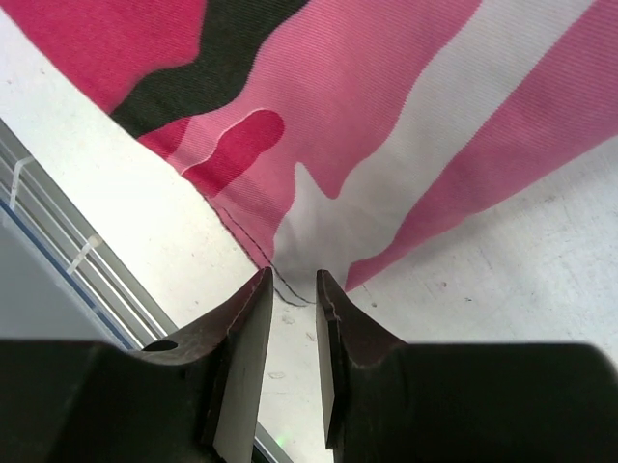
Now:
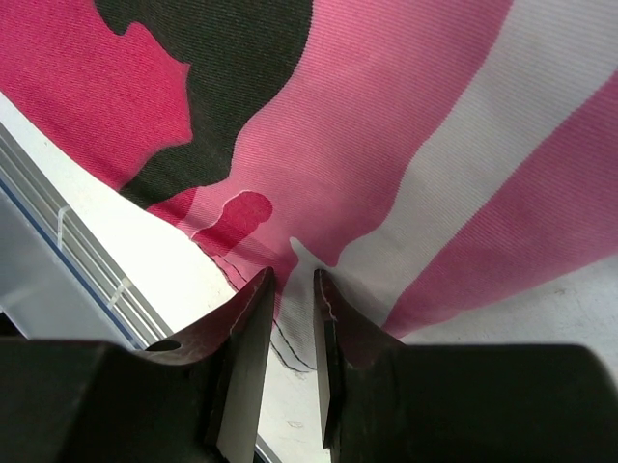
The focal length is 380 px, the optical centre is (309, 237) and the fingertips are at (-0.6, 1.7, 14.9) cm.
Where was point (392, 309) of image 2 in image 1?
[399, 227]
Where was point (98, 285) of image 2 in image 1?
[57, 247]
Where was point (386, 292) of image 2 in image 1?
[393, 213]
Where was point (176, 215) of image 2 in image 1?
[165, 148]
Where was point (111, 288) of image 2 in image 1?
[73, 250]
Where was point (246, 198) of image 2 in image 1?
[255, 121]
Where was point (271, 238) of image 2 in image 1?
[273, 170]
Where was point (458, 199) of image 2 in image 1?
[475, 102]
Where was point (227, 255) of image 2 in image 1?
[217, 196]
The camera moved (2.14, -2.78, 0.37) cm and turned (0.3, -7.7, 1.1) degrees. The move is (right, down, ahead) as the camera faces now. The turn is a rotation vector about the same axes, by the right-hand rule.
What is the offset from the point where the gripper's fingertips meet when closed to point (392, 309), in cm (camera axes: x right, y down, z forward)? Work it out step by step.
Match in image 1: (399, 227)
Lens distortion: small
With the camera's turn undone = (399, 227) rotated by (-0.3, 7.7, -1.1) degrees = (455, 226)
Disparity in y = 226 - 309 = -83 px
Pixels from centre = 226 - 237 = -11 px
Depth = (focal length * move down - pixels from centre * move ahead) / disparity = (380 * (-2.78) - (-11) * 0.37) / (-83) = (-1056.4 - (-4.07)) / (-83) = -1052.33 / (-83) = 12.7 cm
Right of the camera = (x - centre x) * depth / focal length = (392 - 309) * 12.7 / 380 = 2.8 cm
Down from the camera = (y - centre y) * depth / focal length = (309 - 237) * 12.7 / 380 = 2.4 cm
Offset = (right, down, depth) - fingertips = (2.8, 2.4, 12.7) - (-0.6, 1.7, 14.9) = (3.4, 0.7, -2.2) cm
Between the fingers? maybe
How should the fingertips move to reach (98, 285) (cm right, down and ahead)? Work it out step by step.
Match in image 1: (57, 247)
Lens distortion: small
With the camera's turn undone = (57, 247) rotated by (-0.3, 7.7, -1.1) degrees = (125, 252)
Disparity in y = 252 - 285 = -33 px
Pixels from centre = 252 - 237 = 15 px
Depth = (focal length * move down - pixels from centre * move ahead) / disparity = (380 * (-2.78) - 15 * 0.37) / (-33) = (-1056.4 - 5.55) / (-33) = -1061.95 / (-33) = 32.2 cm
Right of the camera ~ -18.1 cm
Down from the camera ~ 4.1 cm
Offset = (right, down, depth) - fingertips = (-18.1, 4.1, 32.2) - (-0.6, 1.7, 14.9) = (-17.5, 2.4, 17.3) cm
Between the fingers? no
